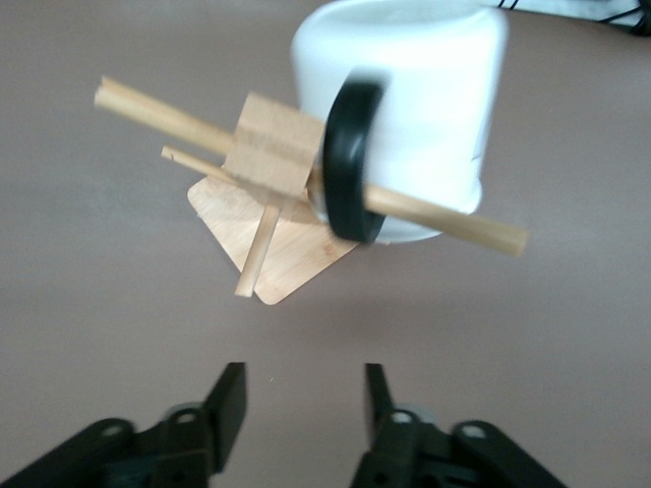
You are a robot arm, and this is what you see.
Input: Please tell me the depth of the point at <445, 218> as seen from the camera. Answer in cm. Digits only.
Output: 14.1
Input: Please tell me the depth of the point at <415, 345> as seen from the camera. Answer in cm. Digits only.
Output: 47.9
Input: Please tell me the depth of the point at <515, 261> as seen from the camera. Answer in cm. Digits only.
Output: 48.8
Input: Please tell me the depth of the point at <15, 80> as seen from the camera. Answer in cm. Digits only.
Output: 42.2
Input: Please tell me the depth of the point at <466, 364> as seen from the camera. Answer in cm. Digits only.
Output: 48.7
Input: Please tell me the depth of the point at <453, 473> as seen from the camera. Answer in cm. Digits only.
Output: 10.3
